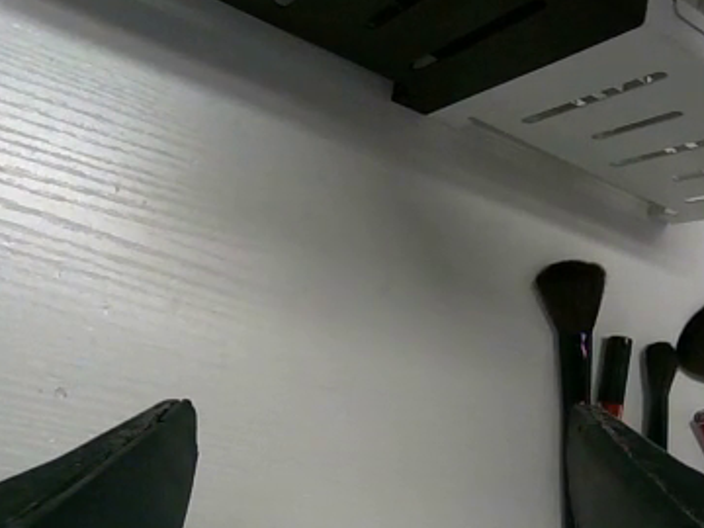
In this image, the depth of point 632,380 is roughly 437 millimeters.
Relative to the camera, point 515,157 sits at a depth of 402 millimeters.
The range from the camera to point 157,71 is 311 millimeters.
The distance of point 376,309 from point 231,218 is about 79 millimeters.
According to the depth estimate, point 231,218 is 321 millimeters from the camera.
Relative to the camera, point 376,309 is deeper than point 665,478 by 255 millimeters.
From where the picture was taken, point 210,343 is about 312 millimeters away.
